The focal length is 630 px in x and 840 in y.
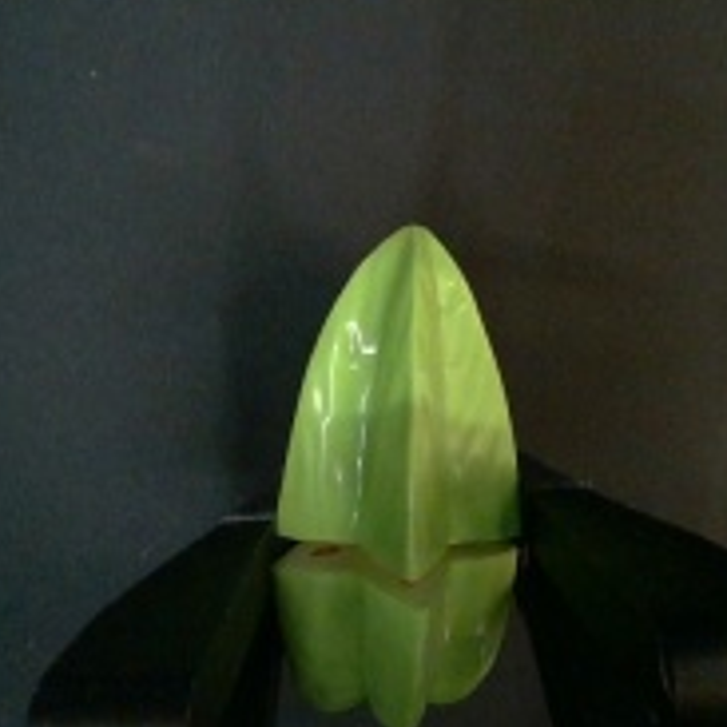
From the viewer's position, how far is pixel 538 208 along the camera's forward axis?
0.150 metres

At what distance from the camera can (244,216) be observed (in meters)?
0.144

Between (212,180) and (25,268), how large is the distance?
44 mm

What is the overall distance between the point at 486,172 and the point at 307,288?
4.7 cm

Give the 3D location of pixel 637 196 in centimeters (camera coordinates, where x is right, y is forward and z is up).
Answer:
(6.8, 15.2, 3.1)

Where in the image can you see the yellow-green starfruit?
[391,454]

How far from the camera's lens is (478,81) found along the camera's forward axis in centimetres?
14.2

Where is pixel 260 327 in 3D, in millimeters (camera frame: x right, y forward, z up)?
(-24, 149, 6)

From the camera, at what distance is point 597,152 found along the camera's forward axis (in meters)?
0.149

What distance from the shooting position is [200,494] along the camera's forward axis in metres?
0.156

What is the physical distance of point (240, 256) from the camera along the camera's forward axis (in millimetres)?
145

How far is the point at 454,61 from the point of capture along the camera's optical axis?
0.141 metres

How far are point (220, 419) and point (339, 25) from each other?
73mm

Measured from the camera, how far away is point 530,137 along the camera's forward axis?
146 mm

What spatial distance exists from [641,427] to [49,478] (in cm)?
15.1
